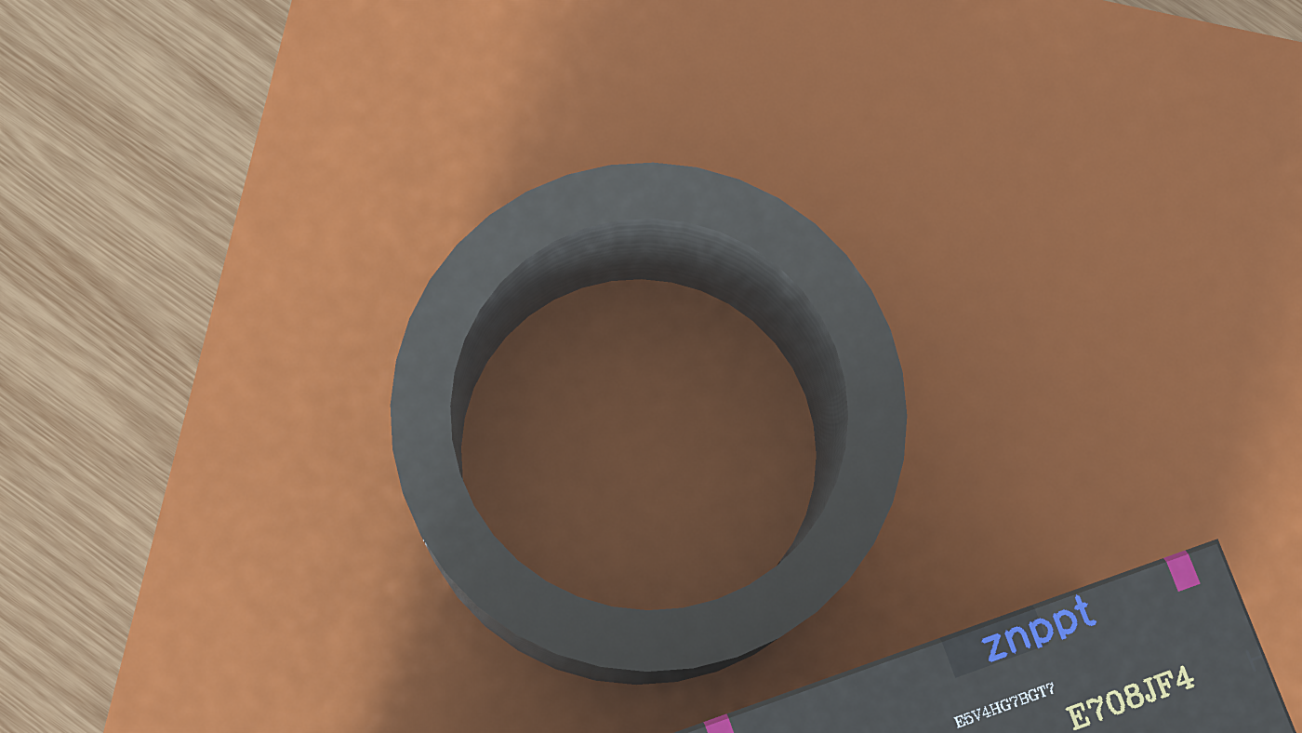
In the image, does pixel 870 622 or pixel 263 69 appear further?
pixel 263 69

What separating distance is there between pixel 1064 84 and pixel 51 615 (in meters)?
0.57

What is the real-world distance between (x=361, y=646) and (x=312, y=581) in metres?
0.02

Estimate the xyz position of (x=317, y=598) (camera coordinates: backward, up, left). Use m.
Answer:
(-0.424, -0.049, 0.070)

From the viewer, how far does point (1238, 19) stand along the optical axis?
950mm

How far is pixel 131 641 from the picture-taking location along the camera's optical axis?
42.0cm

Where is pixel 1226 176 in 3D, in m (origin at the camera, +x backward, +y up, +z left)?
(-0.452, 0.042, -0.128)

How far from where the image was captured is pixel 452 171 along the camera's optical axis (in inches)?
17.48

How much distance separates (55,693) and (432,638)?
491 mm

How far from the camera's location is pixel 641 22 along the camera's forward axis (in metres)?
0.45

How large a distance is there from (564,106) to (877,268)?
7.8cm

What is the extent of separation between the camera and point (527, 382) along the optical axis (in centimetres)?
43.5

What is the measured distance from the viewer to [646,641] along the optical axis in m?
0.38

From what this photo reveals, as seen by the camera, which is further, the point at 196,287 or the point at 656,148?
the point at 196,287

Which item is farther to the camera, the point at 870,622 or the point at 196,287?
the point at 196,287

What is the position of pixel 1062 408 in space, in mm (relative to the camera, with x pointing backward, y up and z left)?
(-440, -9, -89)

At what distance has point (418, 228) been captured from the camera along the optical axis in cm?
44.1

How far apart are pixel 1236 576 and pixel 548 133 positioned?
0.581ft

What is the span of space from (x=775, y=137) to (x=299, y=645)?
15.1 centimetres

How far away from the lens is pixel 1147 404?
17.35 inches

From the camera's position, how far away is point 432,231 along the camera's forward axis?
0.44 metres
